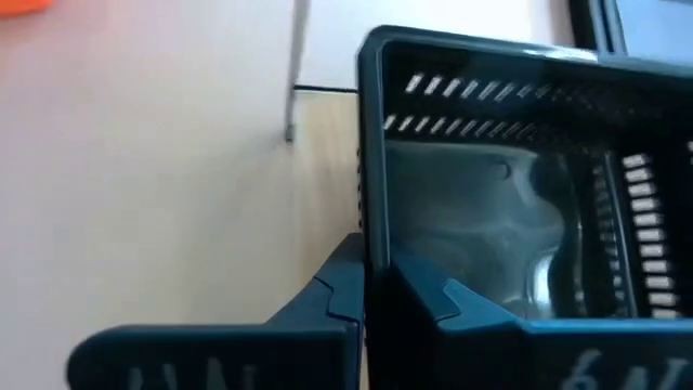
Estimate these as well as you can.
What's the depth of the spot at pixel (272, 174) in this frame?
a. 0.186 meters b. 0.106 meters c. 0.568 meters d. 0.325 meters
a. 0.186 meters
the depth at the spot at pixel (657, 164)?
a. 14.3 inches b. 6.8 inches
b. 6.8 inches
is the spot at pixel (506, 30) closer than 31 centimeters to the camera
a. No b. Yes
b. Yes
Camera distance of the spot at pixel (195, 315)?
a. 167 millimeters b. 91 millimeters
a. 167 millimeters
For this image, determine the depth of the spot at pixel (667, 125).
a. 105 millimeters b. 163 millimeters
b. 163 millimeters
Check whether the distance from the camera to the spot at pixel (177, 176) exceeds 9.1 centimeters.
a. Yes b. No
a. Yes
